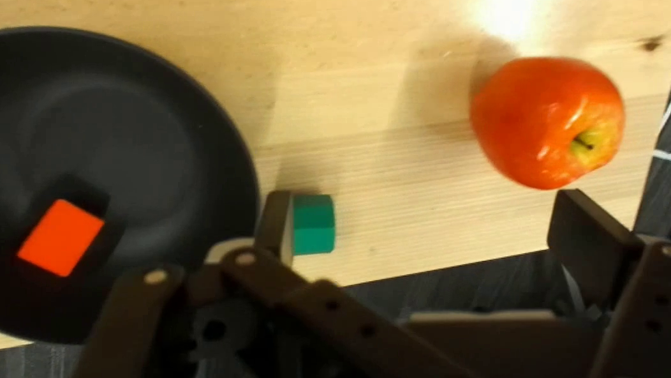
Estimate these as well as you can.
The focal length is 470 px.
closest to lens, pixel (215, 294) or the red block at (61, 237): Pixel (215, 294)
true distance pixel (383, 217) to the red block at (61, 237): 0.205 m
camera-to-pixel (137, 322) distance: 0.091 m
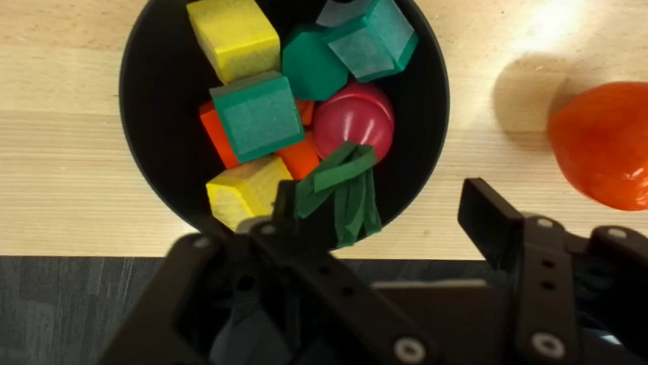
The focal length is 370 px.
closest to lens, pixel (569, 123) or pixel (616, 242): Pixel (616, 242)
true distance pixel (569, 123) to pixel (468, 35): 0.087 m
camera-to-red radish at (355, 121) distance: 0.216 m
